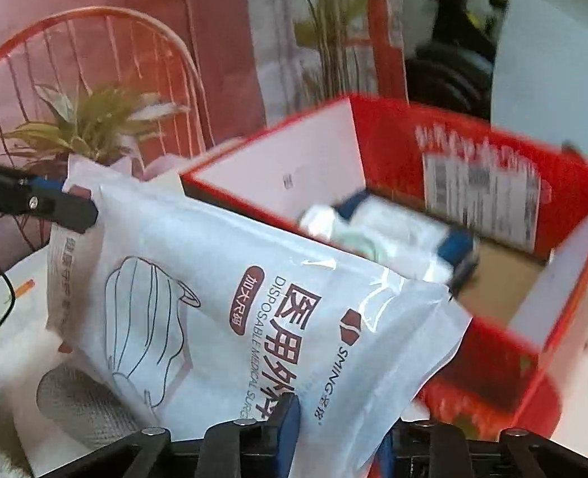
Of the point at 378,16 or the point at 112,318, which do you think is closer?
the point at 112,318

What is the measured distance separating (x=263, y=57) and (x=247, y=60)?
3.4 cm

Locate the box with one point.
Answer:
(467, 228)

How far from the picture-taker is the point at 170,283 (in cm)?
18.3

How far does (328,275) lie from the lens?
0.14 m

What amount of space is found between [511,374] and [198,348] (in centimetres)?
14.5

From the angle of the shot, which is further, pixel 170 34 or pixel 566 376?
pixel 170 34

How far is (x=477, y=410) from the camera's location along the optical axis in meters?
0.20

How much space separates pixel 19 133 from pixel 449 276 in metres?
0.55

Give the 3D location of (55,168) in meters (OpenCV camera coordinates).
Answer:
(-0.342, -0.112, 0.529)

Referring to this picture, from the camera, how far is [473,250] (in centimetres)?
33.6

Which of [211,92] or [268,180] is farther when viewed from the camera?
[211,92]

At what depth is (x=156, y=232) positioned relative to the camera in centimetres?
19.1

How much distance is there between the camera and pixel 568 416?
23.7 cm

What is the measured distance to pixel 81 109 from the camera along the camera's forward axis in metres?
0.52

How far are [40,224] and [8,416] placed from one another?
309 mm

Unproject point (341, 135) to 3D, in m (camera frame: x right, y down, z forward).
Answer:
(0.051, -0.116, 0.458)

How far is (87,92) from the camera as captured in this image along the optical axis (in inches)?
20.40
